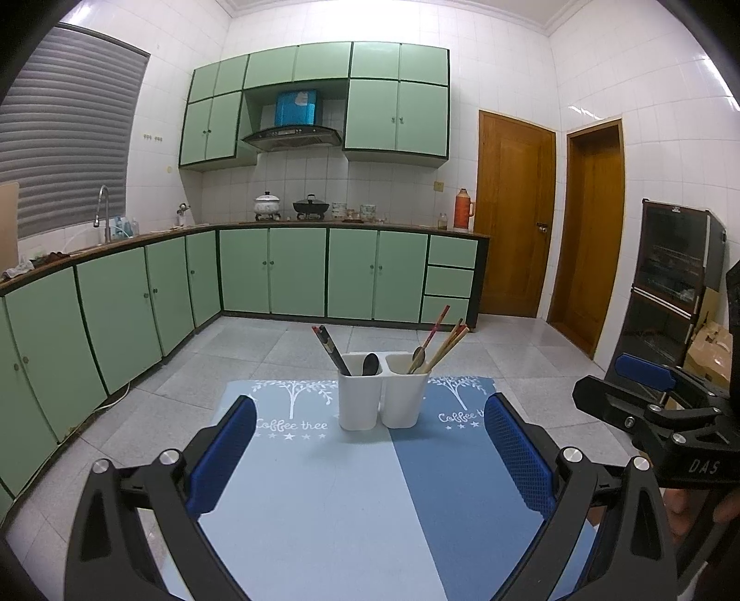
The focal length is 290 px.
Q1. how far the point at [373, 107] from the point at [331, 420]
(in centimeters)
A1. 214.3 cm

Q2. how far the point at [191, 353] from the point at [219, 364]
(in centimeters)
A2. 28.4 cm

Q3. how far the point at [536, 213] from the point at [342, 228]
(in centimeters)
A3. 193.7 cm

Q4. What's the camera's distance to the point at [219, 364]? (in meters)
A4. 1.523 m

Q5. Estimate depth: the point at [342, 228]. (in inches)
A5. 77.8 in

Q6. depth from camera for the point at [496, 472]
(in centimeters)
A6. 37.5 cm

